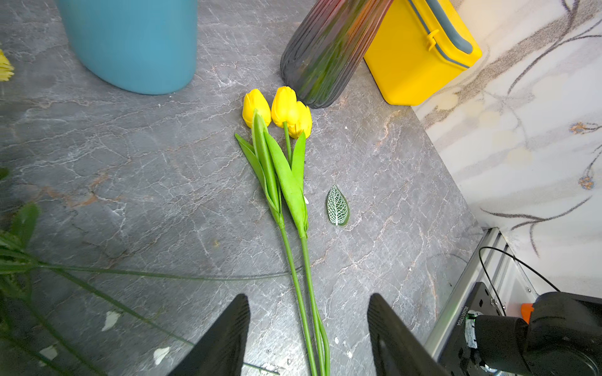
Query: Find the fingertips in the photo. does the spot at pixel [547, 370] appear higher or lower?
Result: The spot at pixel [547, 370] is lower in the photo.
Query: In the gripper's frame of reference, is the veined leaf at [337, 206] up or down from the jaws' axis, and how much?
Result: It's 64 millimeters down.
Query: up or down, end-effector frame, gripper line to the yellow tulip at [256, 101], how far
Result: Roughly 61 millimeters up.
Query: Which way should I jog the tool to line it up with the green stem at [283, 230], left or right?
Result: For the green stem at [283, 230], it's left.
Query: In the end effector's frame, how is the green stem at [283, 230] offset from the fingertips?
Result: The gripper should go 24 millimeters left, 51 millimeters down and 115 millimeters forward.
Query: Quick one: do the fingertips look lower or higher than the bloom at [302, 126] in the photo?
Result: In the photo, the fingertips appear lower than the bloom at [302, 126].
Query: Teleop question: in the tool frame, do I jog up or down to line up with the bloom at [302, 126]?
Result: In gripper coordinates, pointing straight at the bloom at [302, 126] requires the gripper to move up.
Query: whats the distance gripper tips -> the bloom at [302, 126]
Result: About 209 millimeters straight-line.
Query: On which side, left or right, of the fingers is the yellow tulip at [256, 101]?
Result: Left!
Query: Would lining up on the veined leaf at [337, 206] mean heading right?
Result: Yep
